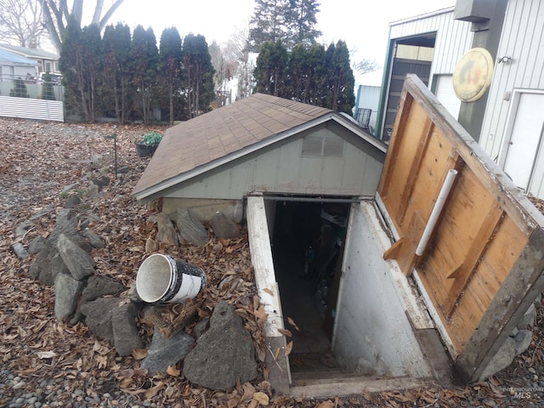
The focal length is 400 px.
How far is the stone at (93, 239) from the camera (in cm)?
535.7
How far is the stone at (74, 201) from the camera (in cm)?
692.6
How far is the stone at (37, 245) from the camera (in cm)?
535.5
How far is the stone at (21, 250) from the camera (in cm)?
537.9
